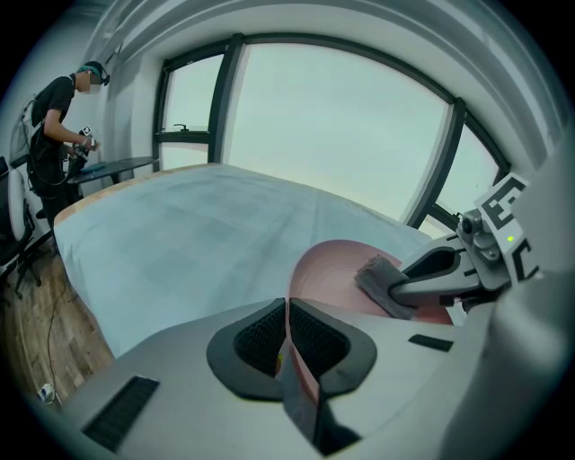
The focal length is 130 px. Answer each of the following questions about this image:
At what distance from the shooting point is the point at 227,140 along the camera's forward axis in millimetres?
924

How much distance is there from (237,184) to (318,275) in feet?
1.28

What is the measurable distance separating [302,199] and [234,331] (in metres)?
0.43

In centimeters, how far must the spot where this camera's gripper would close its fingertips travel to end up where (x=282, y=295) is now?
3.7

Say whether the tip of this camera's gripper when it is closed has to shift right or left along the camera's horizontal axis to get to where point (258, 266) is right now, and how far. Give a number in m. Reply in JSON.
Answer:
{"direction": "left", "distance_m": 0.045}

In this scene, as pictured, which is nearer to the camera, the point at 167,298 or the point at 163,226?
the point at 167,298

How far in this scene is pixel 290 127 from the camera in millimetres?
783

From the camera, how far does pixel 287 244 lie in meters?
0.22

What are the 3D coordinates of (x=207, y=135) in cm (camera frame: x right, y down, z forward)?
(-65.1, -78.3, 88.3)

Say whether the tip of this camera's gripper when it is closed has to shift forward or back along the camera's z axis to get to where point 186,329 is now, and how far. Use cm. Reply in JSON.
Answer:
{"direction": "back", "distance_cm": 5.6}

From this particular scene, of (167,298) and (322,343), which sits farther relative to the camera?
(167,298)

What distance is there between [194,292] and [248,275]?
6.1 cm

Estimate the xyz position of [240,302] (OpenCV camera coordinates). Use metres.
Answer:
(-0.046, 0.071, 0.120)

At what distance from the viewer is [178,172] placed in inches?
16.26

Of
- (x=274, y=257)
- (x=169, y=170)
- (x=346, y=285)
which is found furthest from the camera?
(x=169, y=170)

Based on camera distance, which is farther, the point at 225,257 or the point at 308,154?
the point at 308,154

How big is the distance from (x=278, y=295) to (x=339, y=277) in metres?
0.08

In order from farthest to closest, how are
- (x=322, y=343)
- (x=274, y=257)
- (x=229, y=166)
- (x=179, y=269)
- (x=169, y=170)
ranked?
(x=229, y=166)
(x=169, y=170)
(x=274, y=257)
(x=179, y=269)
(x=322, y=343)

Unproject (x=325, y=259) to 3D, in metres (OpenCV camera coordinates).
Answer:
(0.051, 0.038, 0.176)

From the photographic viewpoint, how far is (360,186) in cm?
85.6

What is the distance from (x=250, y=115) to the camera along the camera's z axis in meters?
0.80

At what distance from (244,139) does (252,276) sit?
3.572 ft

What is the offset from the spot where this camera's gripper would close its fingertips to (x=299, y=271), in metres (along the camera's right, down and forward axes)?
(0.005, -0.009, 0.033)

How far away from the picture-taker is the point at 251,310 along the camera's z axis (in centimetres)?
8.3

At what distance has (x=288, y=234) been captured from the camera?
24.3 cm

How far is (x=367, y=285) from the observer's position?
0.15 metres

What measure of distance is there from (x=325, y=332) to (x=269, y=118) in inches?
43.97
